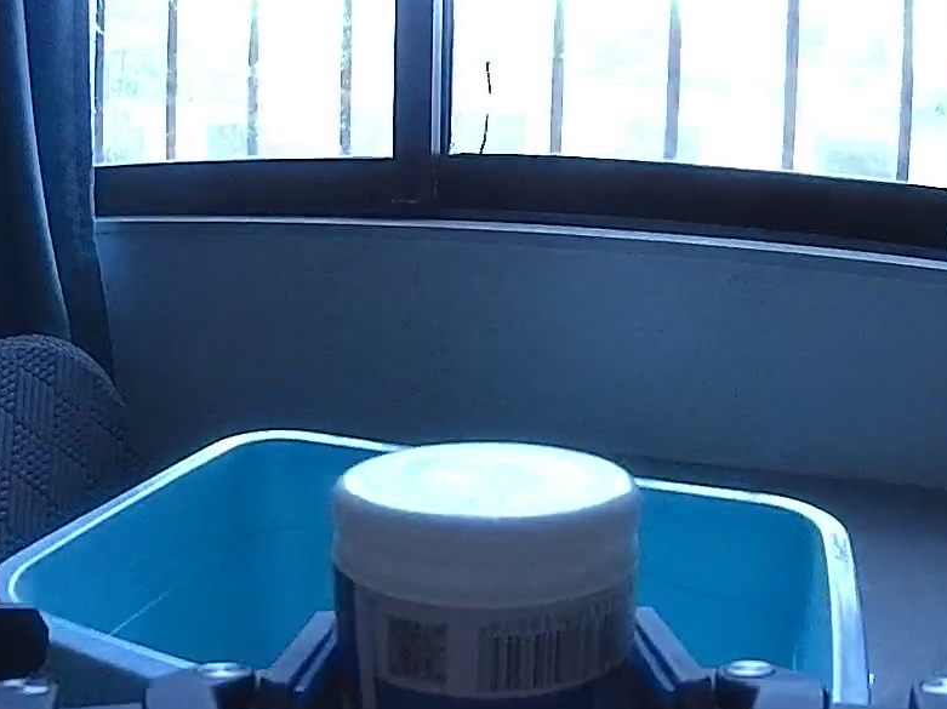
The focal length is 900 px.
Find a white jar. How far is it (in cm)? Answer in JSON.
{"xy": [481, 562], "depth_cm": 9.5}
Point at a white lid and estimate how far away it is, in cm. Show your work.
Position in the image: (434, 524)
Edges: (335, 525), (637, 525)
Span in pixels = 637 - 335 = 302 px
Actual span ≈ 3.5 cm
Distance from the camera = focal length · actual span / span in pixels = 900 · 3.5 / 302 = 10.4 cm
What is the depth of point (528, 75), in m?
1.093
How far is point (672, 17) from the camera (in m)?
1.031
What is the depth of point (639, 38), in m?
1.050
